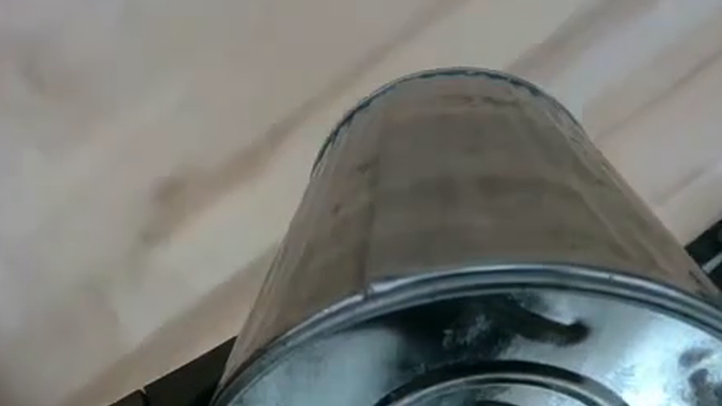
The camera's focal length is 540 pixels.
the spot at pixel x=642, y=137 z-depth	12.2 inches.
depth to the spot at pixel x=383, y=50	10.5 inches.
the spot at pixel x=80, y=0 ↔ the spot at pixel x=188, y=42 distance	1.7 inches.
